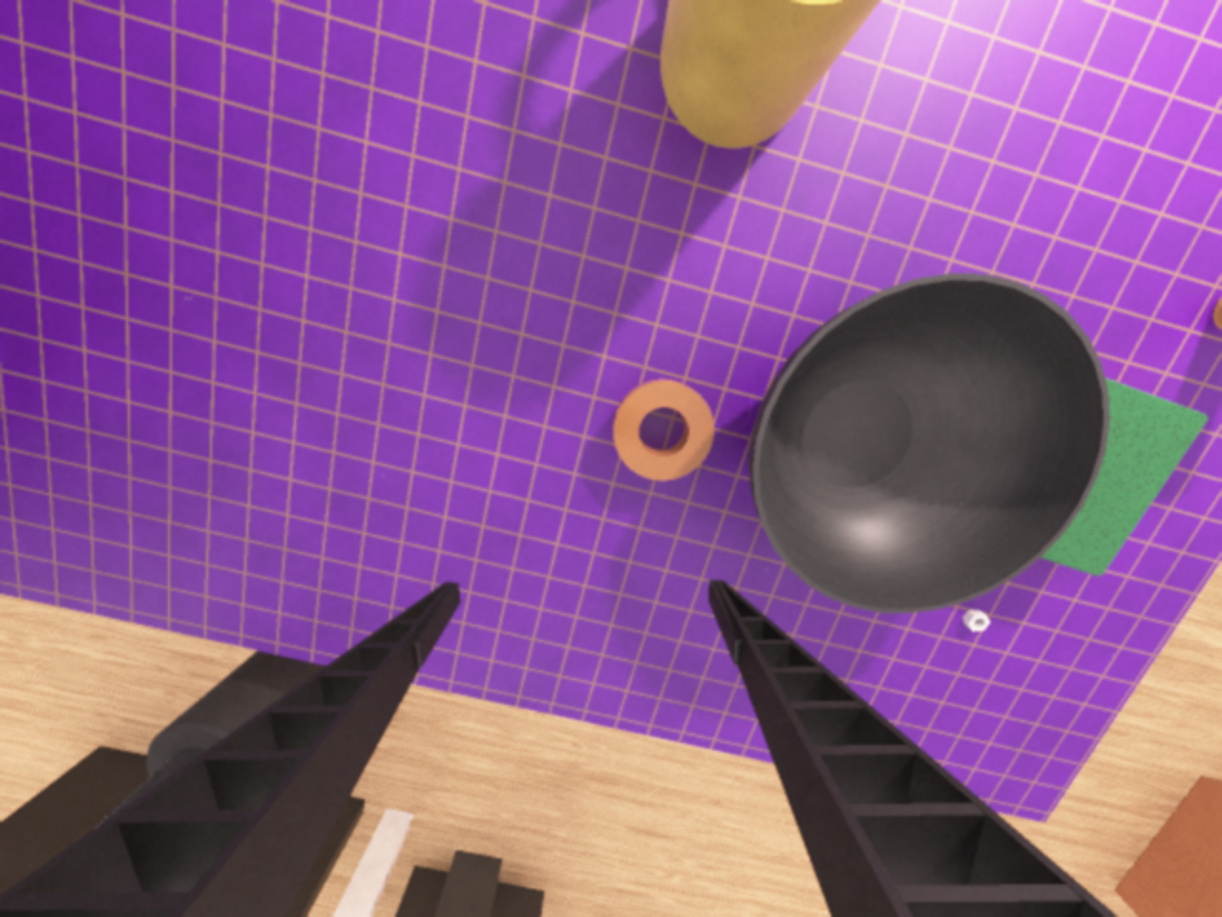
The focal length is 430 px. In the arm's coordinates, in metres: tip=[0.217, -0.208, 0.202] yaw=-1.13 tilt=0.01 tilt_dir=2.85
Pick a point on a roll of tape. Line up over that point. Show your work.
Roll of tape: at (682, 449)
Spot straight below the gripper: (598, 478)
Offset right in the image ~ 0.055 m
Offset up in the image ~ 0.025 m
Image right, in the arm's axes = (cos(yaw), sin(yaw)) = (cos(-1.13), sin(-1.13)) = (0.427, -0.904)
Image up, in the arm's axes = (-sin(yaw), cos(yaw)) = (0.904, 0.427)
Move = offset right * image right + offset up * image up = 0.055 * (0.427, -0.904) + 0.025 * (0.904, 0.427) = (0.046, -0.039) m
Target = tip + move = (0.217, -0.208) + (0.046, -0.039) = (0.263, -0.247) m
Length of the move = sqrt(0.046**2 + (-0.039)**2) = 0.060 m
Lined up to begin with (within 0.02 m)? 0.060 >= 0.02, so no
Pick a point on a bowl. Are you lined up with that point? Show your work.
Bowl: at (928, 442)
Spot straight below the gripper: (598, 478)
Offset right in the image ~ 0.219 m
Offset up in the image ~ 0.026 m
Image right, in the arm's axes = (cos(yaw), sin(yaw)) = (cos(-1.13), sin(-1.13)) = (0.427, -0.904)
Image up, in the arm's axes = (-sin(yaw), cos(yaw)) = (0.904, 0.427)
Move = offset right * image right + offset up * image up = 0.219 * (0.427, -0.904) + 0.026 * (0.904, 0.427) = (0.117, -0.187) m
Target = tip + move = (0.217, -0.208) + (0.117, -0.187) = (0.334, -0.395) m
Length of the move = sqrt(0.117**2 + (-0.187)**2) = 0.221 m
Lined up (within 0.02 m)? 0.221 >= 0.02, so no
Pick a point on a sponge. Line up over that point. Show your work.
Sponge: at (1127, 476)
Spot straight below the gripper: (598, 478)
Offset right in the image ~ 0.323 m
Offset up in the image ~ 0.010 m
Image right, in the arm's axes = (cos(yaw), sin(yaw)) = (cos(-1.13), sin(-1.13)) = (0.427, -0.904)
Image up, in the arm's axes = (-sin(yaw), cos(yaw)) = (0.904, 0.427)
Move = offset right * image right + offset up * image up = 0.323 * (0.427, -0.904) + 0.010 * (0.904, 0.427) = (0.147, -0.288) m
Target = tip + move = (0.217, -0.208) + (0.147, -0.288) = (0.364, -0.496) m
Length of the move = sqrt(0.147**2 + (-0.288)**2) = 0.323 m
Lined up to begin with (within 0.02 m)? 0.323 >= 0.02, so no
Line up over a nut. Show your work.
Nut: at (976, 619)
Spot straight below the gripper: (598, 478)
Offset right in the image ~ 0.284 m
Offset up in the image ~ -0.112 m
Image right, in the arm's axes = (cos(yaw), sin(yaw)) = (cos(-1.13), sin(-1.13)) = (0.427, -0.904)
Image up, in the arm's axes = (-sin(yaw), cos(yaw)) = (0.904, 0.427)
Move = offset right * image right + offset up * image up = 0.284 * (0.427, -0.904) + (-0.112) * (0.904, 0.427) = (0.020, -0.305) m
Target = tip + move = (0.217, -0.208) + (0.020, -0.305) = (0.237, -0.513) m
Length of the move = sqrt(0.020**2 + (-0.305)**2) = 0.306 m
Lined up to begin with (within 0.02 m)? 0.306 >= 0.02, so no
